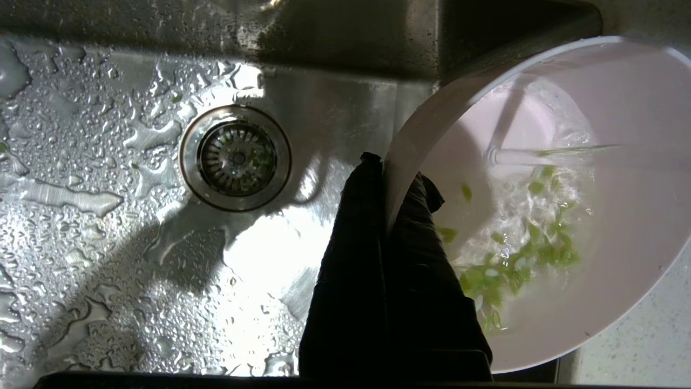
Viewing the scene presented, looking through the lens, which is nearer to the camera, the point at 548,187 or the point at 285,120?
the point at 548,187

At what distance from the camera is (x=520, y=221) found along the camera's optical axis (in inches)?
6.74

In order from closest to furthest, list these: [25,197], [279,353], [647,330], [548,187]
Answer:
1. [548,187]
2. [647,330]
3. [25,197]
4. [279,353]

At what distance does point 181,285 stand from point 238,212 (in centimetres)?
10.4

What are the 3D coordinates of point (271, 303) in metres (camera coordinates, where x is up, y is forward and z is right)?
(-0.125, 0.423, -0.090)

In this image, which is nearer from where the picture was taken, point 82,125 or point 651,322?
point 651,322

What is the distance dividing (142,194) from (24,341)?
0.640 ft

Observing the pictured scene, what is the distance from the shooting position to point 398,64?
38.9 centimetres

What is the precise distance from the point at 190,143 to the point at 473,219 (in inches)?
12.33

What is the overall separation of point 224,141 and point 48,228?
0.195 m

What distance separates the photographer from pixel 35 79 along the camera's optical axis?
330mm

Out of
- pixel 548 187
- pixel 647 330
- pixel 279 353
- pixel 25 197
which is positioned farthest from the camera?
pixel 279 353

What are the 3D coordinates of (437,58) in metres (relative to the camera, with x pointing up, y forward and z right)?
(0.148, 0.368, 0.096)

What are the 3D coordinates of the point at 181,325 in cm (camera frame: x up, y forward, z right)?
(-14.4, 40.2, -19.0)

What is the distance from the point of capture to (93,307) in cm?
37.6

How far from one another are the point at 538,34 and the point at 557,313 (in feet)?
0.682

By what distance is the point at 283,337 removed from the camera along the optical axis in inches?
16.96

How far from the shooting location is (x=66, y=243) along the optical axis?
35.9 cm

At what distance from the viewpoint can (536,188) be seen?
0.169 meters

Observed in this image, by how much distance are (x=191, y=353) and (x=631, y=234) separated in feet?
1.416

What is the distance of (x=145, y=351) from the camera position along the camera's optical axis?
0.396m

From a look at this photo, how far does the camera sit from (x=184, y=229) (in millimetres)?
388

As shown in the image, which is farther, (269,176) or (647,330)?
(269,176)
